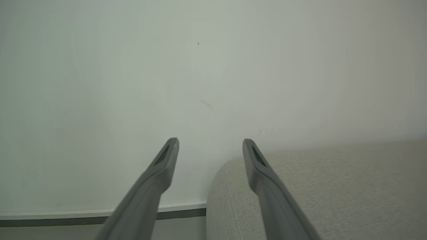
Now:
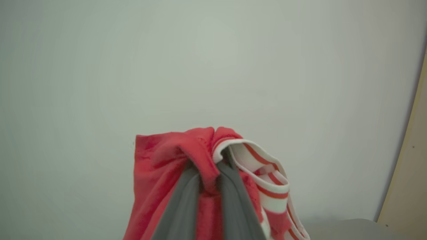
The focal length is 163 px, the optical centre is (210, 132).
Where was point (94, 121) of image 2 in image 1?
out of view
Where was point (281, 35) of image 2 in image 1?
out of view
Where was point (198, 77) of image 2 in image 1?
out of view
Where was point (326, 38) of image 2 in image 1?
out of view
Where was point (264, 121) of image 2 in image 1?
out of view
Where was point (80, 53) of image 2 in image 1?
out of view
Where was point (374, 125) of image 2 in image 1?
out of view
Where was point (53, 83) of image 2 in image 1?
out of view
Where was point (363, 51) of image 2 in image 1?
out of view
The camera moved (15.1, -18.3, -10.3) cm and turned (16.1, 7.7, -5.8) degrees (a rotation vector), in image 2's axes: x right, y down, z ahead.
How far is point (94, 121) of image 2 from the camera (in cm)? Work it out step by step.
Same point in image 1: out of view, so can't triangulate
Depth by eye ≈ 44.3 cm
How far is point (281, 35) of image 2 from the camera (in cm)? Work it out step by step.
Same point in image 1: out of view, so can't triangulate
Depth by eye ≈ 46.5 cm
